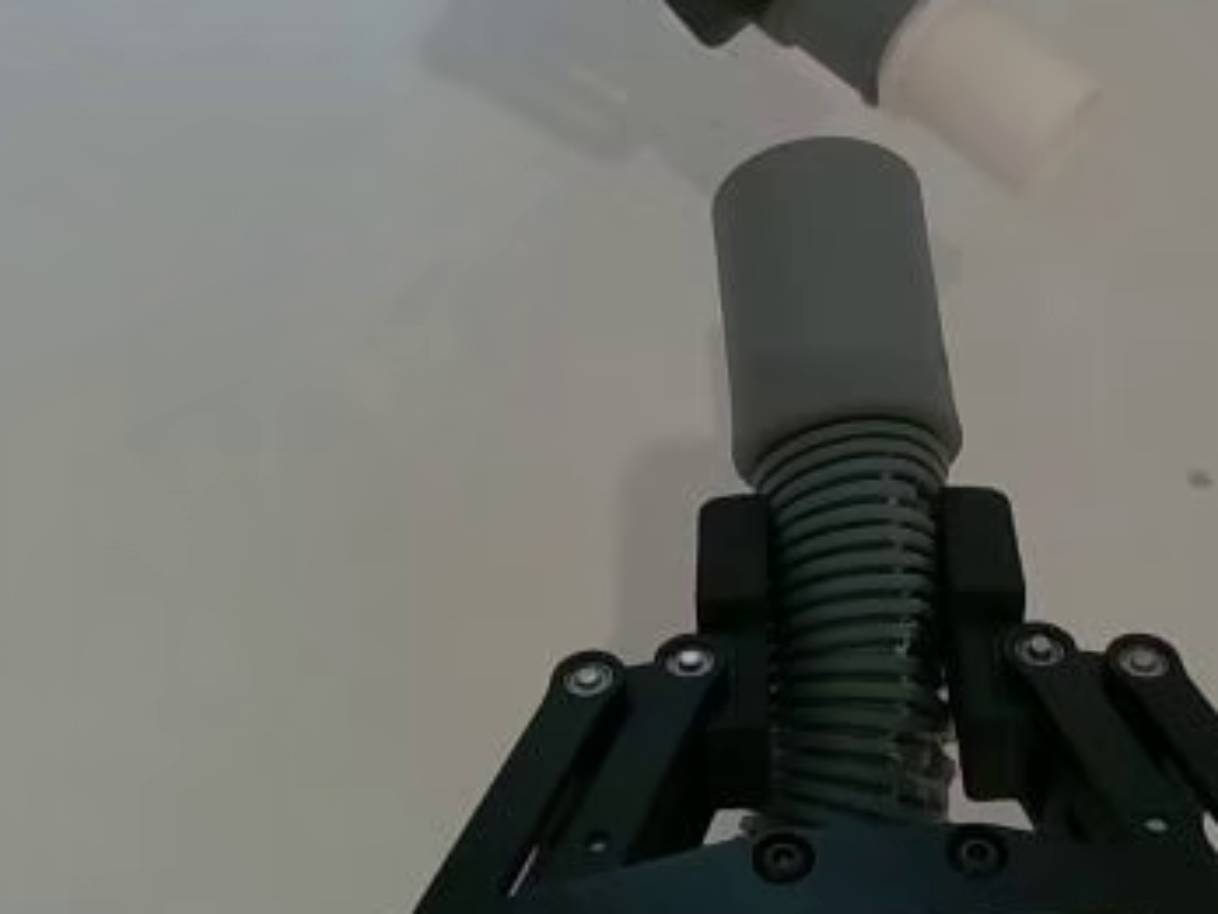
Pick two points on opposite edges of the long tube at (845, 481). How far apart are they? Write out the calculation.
Physical span ~ 2.3 cm
Opposite edges: (753, 489), (945, 473)
Span in the image = sqrt((945 - 753)**2 + (489 - 473)**2) = 193 px
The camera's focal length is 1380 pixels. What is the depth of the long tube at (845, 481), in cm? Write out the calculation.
Depth = focal length * physical span / span in the image = 1380 * 2.3 / 193 = 16.4 cm
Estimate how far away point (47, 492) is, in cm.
26.0
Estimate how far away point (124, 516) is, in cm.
26.0
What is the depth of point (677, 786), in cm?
14.1
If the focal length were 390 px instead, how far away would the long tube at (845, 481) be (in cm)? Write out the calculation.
Depth = focal length * physical span / span in the image = 390 * 2.3 / 193 = 4.6 cm
